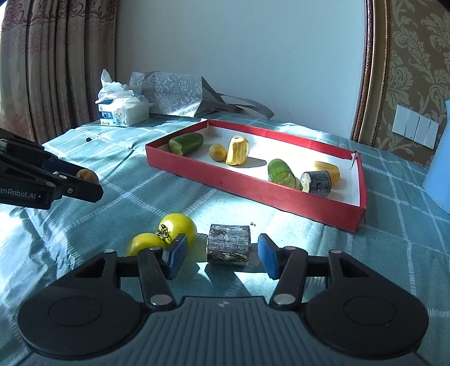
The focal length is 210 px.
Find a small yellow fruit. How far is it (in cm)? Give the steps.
Position in the image: (218, 153)
Endpoints: (209, 152), (226, 152)
Span in the image = 226 - 209 = 17 px
Physical span: about 2.7 cm
Depth = focal length * physical span / span in the image = 210 * 2.7 / 17 = 33.4 cm
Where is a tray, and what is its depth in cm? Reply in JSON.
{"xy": [341, 210], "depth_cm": 19.7}
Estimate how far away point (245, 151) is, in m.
0.322
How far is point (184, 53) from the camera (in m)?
0.787
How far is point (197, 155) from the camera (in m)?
0.352
